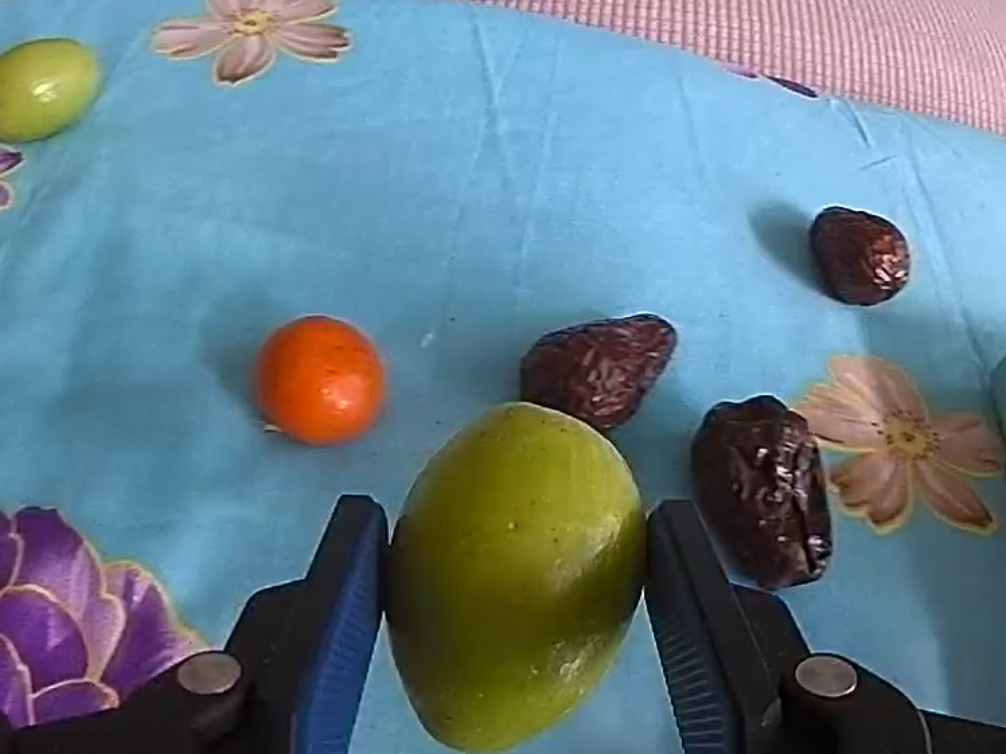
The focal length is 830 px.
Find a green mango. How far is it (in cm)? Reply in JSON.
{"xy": [517, 574], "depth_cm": 10.4}
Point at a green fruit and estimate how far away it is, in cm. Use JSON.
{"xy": [36, 86], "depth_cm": 26.6}
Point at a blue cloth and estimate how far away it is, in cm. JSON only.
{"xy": [88, 295], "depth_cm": 23.8}
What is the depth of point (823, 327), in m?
0.284
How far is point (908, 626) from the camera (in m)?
0.206
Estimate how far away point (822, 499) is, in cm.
21.2
